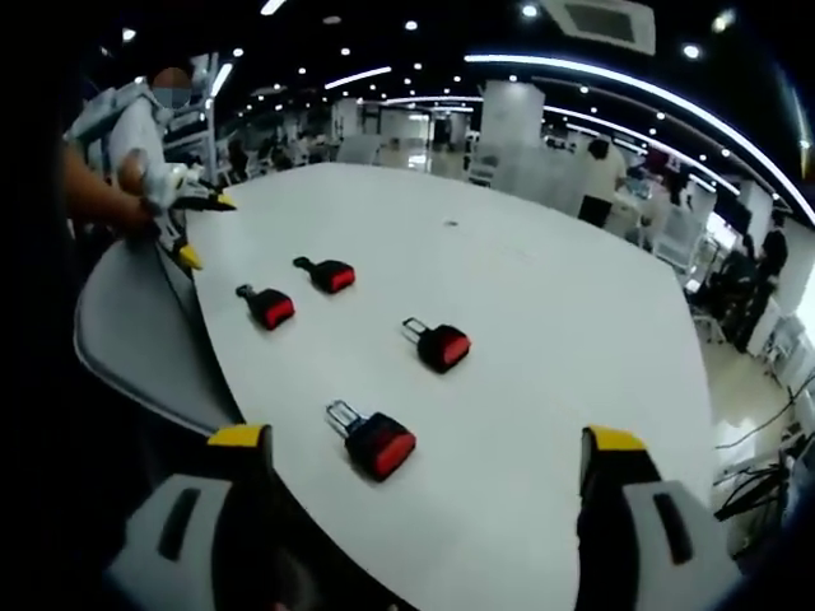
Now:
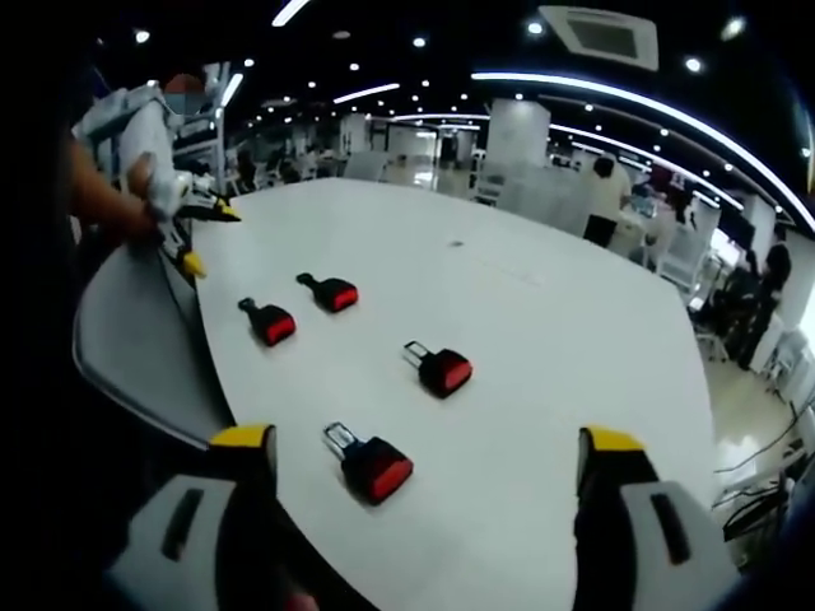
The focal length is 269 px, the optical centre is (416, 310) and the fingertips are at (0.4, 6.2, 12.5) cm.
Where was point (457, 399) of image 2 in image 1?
[456, 373]
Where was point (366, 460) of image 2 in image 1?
[369, 436]
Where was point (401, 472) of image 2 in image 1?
[404, 447]
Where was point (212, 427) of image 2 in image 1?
[213, 411]
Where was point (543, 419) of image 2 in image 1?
[540, 396]
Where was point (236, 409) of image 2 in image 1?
[237, 393]
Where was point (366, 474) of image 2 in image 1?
[370, 450]
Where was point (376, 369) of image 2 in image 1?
[375, 347]
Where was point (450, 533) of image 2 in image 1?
[454, 510]
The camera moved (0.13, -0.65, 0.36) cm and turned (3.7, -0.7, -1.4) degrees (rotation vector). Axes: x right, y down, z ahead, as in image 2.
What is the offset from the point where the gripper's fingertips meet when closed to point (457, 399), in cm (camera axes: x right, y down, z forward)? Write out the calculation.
Same point in image 1: (456, 373)
Lens distortion: small
Corrected for the turn = (456, 373) rotated by (-3.7, 0.7, 1.4) degrees = (458, 393)
Disparity in y = 393 − 399 = -6 px, too small to triangulate
Estimated depth ≈ 29.2 cm
Right of the camera ≈ 4.7 cm
Down from the camera ≈ 10.1 cm
Offset = (right, down, depth) − fingertips = (4.7, 10.1, 29.2) − (0.4, 6.2, 12.5) = (4.3, 3.9, 16.7) cm
If I closed now, would that point be between the fingertips? no
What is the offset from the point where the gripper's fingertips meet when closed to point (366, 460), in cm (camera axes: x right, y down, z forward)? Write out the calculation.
Same point in image 1: (369, 436)
Lens distortion: too large to triangulate
Estimated depth ≈ 19.8 cm
Right of the camera ≈ -4.2 cm
Down from the camera ≈ 12.6 cm
Offset = (right, down, depth) − fingertips = (-4.2, 12.6, 19.8) − (0.4, 6.2, 12.5) = (-4.6, 6.4, 7.3) cm
If I closed now, would that point be between the fingertips? no
